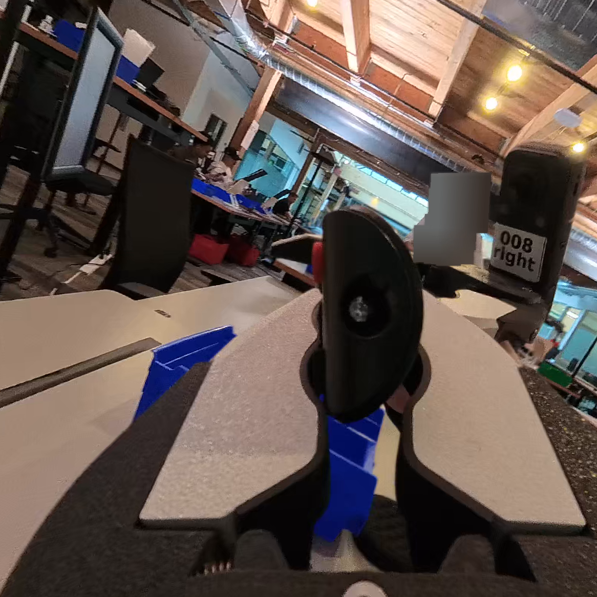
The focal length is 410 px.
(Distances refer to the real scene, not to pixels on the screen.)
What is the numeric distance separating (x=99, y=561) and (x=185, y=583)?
15mm

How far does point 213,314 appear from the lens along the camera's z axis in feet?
3.628

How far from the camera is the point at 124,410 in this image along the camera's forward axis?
531mm

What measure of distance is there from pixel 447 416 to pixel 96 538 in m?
0.060

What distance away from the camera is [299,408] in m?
0.082

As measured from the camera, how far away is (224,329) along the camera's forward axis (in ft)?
2.126

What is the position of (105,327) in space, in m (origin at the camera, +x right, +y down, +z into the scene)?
(-0.295, 0.051, 0.718)

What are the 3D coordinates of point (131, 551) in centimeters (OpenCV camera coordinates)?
(-2.3, 3.6, 6.1)

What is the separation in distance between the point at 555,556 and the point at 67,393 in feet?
1.819

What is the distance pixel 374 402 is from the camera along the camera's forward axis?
0.084 m

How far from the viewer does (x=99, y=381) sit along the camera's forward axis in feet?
1.859

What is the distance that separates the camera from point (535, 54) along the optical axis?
9.564 ft

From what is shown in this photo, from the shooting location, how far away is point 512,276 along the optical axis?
0.833 ft

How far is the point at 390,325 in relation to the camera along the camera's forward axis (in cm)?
8.1

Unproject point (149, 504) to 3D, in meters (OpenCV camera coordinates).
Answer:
(-0.022, 0.032, 0.068)
